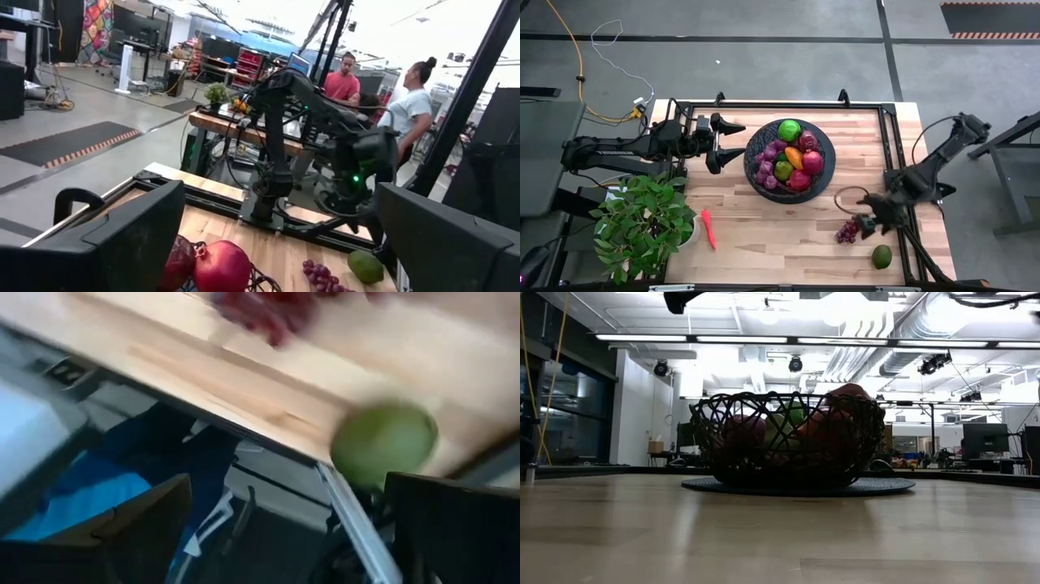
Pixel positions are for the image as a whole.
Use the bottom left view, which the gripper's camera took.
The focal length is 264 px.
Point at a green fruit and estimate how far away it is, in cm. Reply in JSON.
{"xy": [382, 445], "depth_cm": 19.3}
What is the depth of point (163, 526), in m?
0.081
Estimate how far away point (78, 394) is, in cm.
32.1
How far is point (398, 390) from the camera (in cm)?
20.7
